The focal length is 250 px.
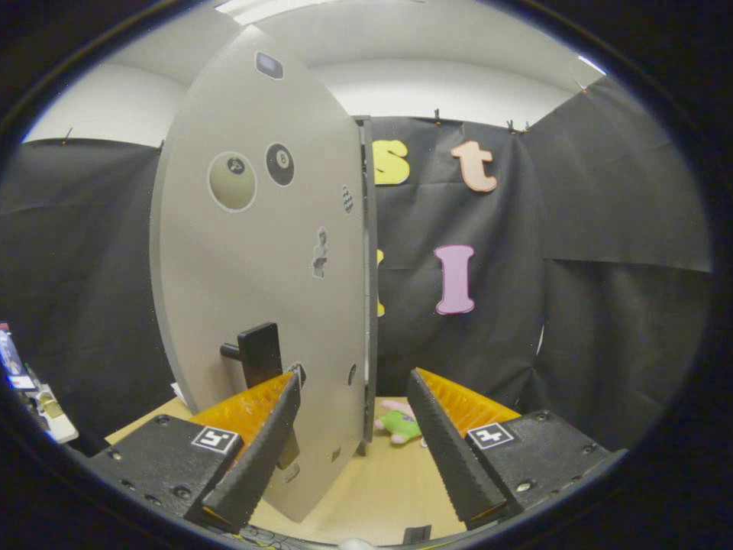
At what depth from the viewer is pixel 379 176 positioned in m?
0.945

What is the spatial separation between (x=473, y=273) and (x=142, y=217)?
5.100ft

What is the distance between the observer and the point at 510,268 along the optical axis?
0.906 m

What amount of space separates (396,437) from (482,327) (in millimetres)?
616

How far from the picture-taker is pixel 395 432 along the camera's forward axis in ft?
1.954

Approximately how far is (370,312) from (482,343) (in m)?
0.752

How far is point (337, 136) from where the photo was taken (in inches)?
12.90

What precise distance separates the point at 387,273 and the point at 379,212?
28.3 cm

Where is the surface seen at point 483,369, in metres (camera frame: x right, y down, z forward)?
(0.547, 0.487, 0.955)

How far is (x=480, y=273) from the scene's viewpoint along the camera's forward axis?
929 millimetres

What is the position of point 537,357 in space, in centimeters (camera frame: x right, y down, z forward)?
(80.7, 42.7, 87.2)

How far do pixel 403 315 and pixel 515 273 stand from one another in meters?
0.523

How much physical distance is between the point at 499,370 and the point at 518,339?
186 mm

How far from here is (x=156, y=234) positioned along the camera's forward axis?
10.1cm

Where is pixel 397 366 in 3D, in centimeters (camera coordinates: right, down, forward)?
(14.2, 45.4, 100.0)

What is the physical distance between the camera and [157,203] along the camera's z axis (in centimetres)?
9.9

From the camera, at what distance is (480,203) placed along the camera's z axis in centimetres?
90.7

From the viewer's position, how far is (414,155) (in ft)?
3.040
